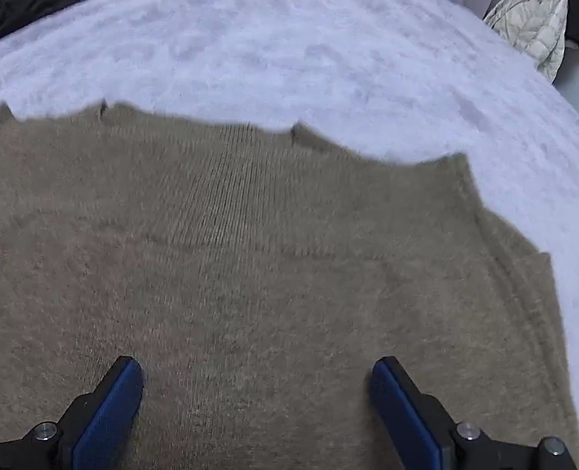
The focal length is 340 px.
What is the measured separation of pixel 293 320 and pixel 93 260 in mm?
88

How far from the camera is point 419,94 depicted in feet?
0.931

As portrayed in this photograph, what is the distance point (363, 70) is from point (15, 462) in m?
0.353

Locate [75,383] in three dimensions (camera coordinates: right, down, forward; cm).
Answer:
(-7.2, 5.0, 9.0)

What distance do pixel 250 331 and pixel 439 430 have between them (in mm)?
74

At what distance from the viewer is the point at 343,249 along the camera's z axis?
0.158 m

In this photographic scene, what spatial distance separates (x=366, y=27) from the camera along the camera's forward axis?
406 millimetres

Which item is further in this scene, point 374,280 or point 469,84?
point 469,84

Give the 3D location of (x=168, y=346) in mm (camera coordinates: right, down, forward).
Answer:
(-42, 39, 109)

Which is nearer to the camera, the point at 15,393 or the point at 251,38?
the point at 15,393

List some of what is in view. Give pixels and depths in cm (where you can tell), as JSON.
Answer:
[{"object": "sweater", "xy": [237, 254], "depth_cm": 14.6}, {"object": "cream jacket", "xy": [534, 23]}]

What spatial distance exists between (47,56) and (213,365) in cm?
34.6

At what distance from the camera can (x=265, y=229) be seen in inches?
6.29

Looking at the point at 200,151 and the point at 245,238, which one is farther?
the point at 200,151

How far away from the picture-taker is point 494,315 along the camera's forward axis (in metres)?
0.148

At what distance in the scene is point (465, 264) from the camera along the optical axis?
16.4cm

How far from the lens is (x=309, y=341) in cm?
12.2

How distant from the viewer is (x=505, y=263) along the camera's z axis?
16.8 cm
